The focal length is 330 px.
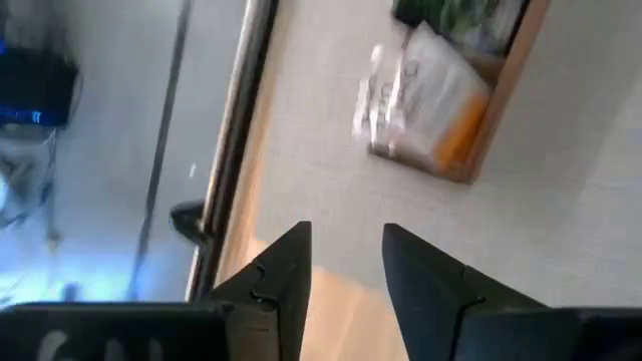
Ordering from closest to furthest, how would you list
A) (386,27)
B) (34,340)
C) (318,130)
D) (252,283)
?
(34,340) → (252,283) → (386,27) → (318,130)

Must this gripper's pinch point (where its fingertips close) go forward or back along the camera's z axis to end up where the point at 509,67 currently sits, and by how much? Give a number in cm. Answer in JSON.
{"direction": "forward", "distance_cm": 9.9}

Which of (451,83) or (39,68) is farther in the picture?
(39,68)

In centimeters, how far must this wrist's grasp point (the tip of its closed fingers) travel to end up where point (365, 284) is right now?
21.9

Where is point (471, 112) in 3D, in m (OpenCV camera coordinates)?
(0.102, -0.048, 0.221)

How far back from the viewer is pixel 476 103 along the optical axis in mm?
221

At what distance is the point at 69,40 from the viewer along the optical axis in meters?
2.201

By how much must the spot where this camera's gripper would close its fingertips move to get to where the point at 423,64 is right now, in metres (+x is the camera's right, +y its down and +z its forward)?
(0.054, -0.094, 0.095)

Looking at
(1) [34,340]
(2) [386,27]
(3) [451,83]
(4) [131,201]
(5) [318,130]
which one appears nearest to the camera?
(1) [34,340]

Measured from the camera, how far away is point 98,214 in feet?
6.917

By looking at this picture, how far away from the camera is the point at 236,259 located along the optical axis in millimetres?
392

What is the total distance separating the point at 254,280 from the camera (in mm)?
67

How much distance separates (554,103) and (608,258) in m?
0.115

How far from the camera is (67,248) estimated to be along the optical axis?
2322mm

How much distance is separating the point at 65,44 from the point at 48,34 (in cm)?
14.4

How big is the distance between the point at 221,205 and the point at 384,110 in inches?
9.49

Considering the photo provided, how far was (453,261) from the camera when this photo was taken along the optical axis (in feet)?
0.257

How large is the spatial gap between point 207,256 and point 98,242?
2.213m

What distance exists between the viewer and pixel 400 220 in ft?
0.965

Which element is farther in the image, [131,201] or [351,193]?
[131,201]

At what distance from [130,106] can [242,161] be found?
6.229 ft

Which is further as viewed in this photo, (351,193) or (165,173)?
(165,173)

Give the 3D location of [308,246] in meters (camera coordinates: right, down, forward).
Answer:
(-0.004, 0.018, 0.092)

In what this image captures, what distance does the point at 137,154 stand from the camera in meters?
1.884

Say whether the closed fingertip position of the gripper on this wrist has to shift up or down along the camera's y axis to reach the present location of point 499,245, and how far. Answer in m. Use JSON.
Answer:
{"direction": "down", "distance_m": 0.030}

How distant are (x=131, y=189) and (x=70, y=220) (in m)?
0.774

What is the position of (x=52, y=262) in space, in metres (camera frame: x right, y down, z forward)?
(-2.057, 0.597, 2.443)
